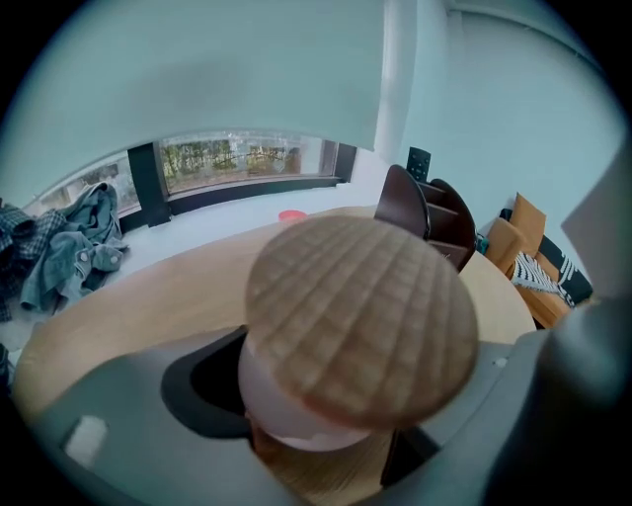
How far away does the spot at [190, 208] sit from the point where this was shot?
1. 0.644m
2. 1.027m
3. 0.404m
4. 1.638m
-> 3
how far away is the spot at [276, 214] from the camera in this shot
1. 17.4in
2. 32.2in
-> 1
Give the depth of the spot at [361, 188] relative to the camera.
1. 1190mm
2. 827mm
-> 2
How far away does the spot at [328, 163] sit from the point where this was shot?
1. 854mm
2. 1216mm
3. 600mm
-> 1
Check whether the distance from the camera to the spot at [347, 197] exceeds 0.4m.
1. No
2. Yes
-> 2
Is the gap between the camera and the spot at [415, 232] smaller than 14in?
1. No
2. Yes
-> 2
